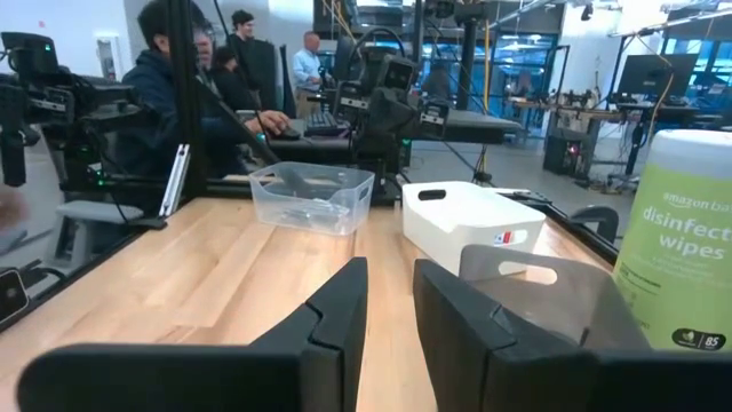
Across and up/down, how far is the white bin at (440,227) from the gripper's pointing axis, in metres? It's 0.095 m to the right and 0.146 m down in the gripper's frame.
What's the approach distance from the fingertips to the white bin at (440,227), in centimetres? About 36.8 cm.
